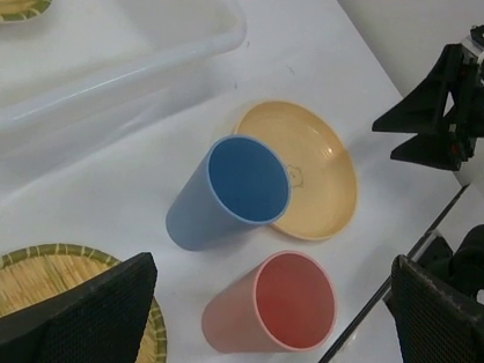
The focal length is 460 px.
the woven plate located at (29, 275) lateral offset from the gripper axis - left 8.3 in
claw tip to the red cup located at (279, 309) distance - 12.5 in
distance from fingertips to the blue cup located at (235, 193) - 12.7 in
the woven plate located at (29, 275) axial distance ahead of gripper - 4.4 in
